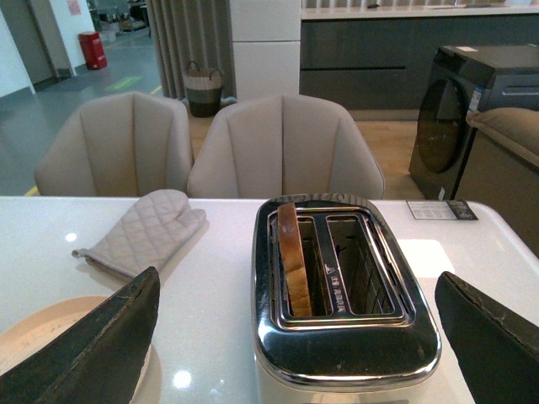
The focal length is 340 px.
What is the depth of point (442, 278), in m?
0.098
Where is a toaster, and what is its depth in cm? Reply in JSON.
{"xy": [344, 336], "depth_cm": 26.1}
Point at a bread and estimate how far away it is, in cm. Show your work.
Pixel: (292, 257)
Edge pixels: (282, 262), (303, 259)
Size in pixels = sqrt((303 - 282)^2 + (262 - 259)^2) = 21 px
True size: about 1.9 cm
Depth = focal length * true size / size in pixels = 340 * 1.9 / 21 = 30.8 cm
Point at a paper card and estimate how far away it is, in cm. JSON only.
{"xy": [442, 209], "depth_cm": 72.8}
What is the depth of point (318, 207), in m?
0.406
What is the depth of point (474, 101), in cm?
151.7
